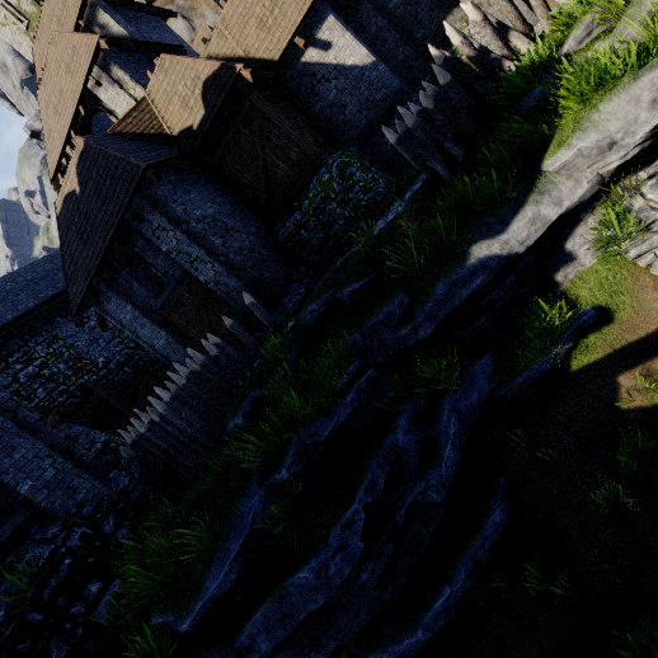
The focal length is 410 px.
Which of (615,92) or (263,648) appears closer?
(263,648)

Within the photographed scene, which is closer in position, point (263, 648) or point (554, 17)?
point (263, 648)

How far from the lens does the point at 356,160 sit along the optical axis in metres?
13.4

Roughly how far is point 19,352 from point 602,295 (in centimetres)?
2587

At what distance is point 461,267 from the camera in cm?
774

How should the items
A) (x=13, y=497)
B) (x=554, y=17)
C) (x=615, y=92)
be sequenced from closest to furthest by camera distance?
(x=615, y=92) < (x=13, y=497) < (x=554, y=17)

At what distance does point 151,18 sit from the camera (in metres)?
21.7

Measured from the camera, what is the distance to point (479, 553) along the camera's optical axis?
7161 millimetres

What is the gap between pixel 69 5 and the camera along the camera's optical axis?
18.0 meters

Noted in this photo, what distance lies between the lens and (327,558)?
229 inches

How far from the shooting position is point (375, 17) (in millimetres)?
16116

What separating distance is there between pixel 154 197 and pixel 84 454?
7555 mm

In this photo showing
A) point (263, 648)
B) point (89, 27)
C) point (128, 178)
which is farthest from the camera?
point (89, 27)

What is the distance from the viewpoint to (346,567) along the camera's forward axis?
5844mm

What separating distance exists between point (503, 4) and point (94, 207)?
12.4 metres

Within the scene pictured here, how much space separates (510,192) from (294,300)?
6.76 metres

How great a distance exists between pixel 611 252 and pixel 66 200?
16.2 metres

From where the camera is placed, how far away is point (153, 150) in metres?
12.9

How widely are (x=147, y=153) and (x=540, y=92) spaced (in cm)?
1074

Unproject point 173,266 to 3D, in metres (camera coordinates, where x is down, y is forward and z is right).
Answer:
(-2.07, 13.22, -5.20)

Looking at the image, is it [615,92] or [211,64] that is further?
[211,64]

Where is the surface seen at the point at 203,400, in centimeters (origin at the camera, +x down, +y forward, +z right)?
(176, 972, -309)

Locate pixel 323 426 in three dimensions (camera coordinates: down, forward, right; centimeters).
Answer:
(170, 706, -12)
